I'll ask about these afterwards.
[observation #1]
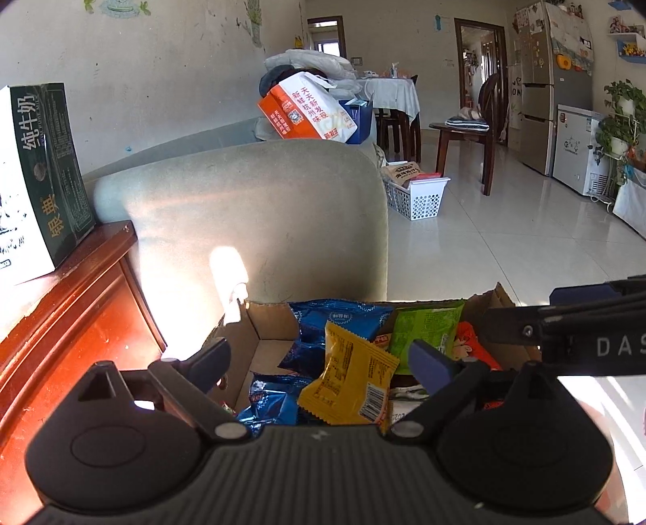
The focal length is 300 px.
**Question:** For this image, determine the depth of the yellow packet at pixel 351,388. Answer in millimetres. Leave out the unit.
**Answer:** 181

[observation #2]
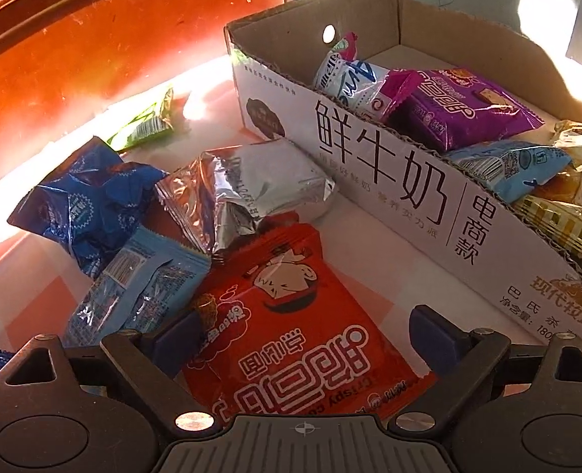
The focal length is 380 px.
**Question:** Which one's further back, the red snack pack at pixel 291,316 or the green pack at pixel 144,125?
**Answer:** green pack

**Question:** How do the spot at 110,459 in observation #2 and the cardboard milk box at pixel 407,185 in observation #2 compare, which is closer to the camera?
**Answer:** spot at 110,459 in observation #2

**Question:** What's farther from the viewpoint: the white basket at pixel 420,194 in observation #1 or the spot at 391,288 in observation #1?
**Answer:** white basket at pixel 420,194 in observation #1

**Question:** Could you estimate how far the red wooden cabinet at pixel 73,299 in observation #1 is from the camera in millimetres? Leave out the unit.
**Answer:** 214

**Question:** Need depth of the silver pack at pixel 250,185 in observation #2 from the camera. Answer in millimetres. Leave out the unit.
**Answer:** 190

